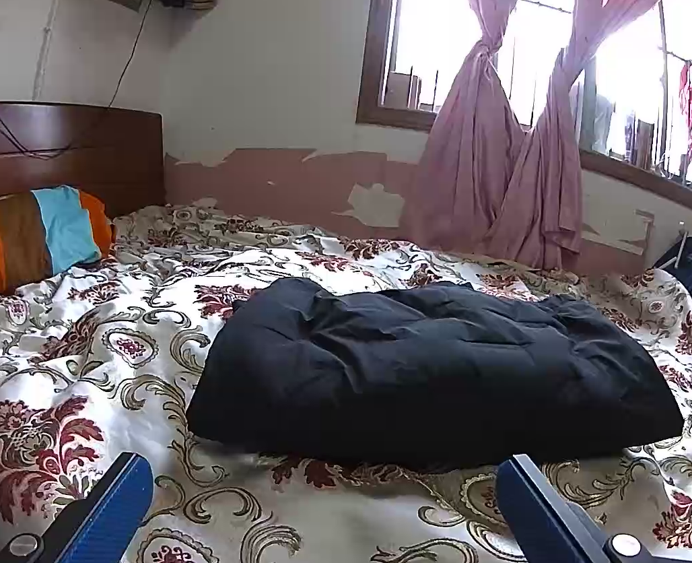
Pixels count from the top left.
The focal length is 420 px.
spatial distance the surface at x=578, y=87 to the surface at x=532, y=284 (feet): 2.8
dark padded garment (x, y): x=433, y=372
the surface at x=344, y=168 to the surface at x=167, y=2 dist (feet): 3.8
